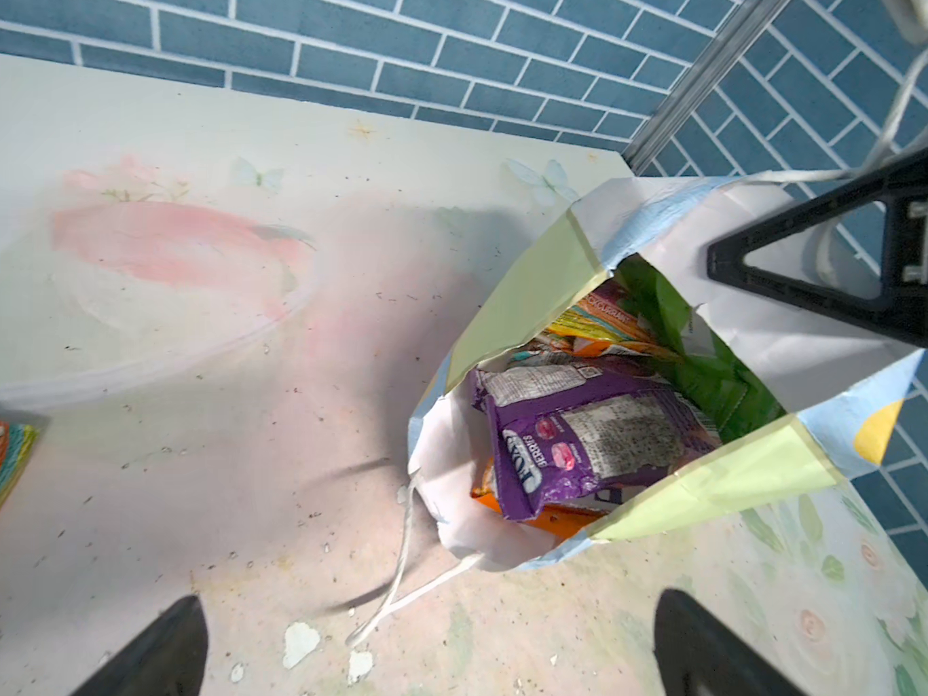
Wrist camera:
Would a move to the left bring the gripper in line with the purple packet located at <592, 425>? No.
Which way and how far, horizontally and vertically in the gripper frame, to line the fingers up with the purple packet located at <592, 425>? Go 0.098 m right and 0.068 m down.
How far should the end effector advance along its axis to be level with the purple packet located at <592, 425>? The purple packet located at <592, 425>: 0.155 m.
